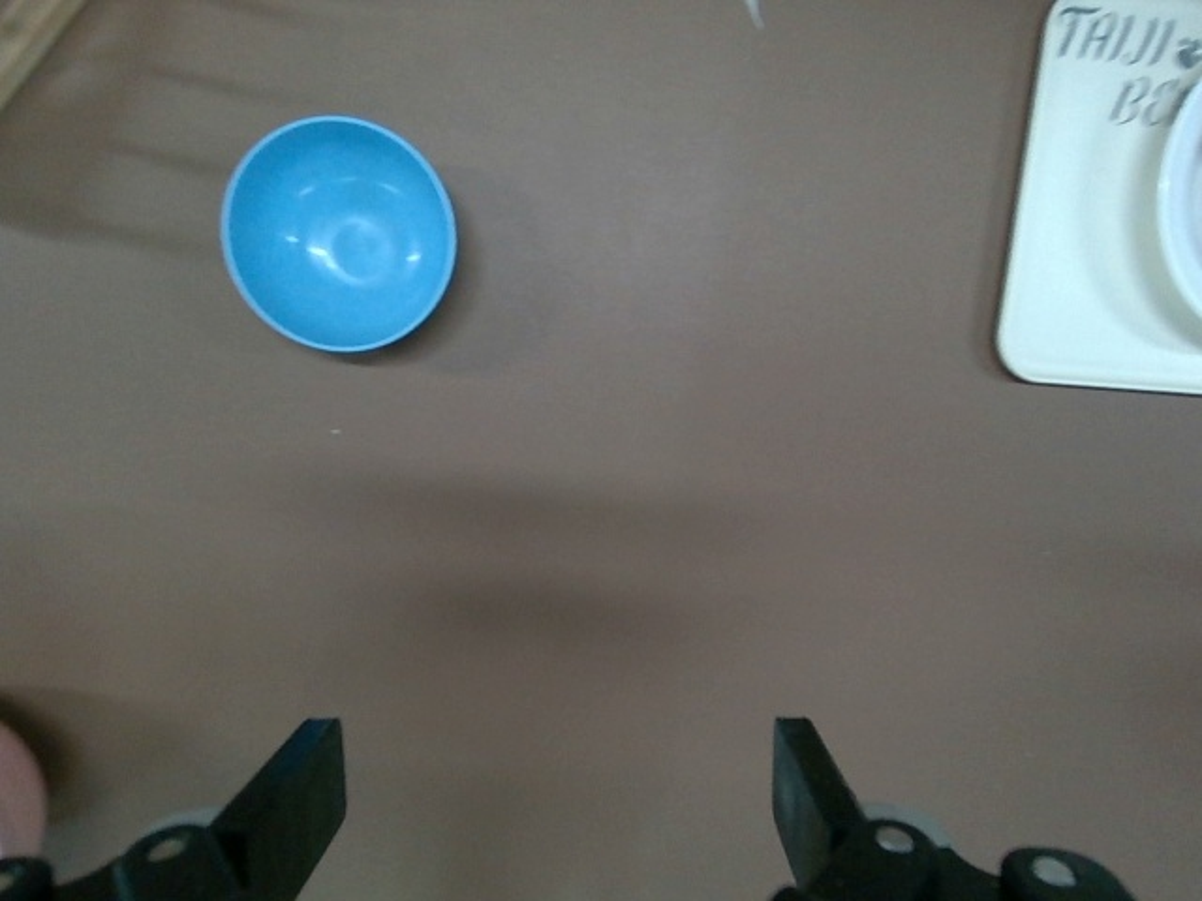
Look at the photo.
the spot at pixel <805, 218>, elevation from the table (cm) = 0.0
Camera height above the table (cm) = 49.9
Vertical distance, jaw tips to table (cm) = 34.7
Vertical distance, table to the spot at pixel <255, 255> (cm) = 3.5
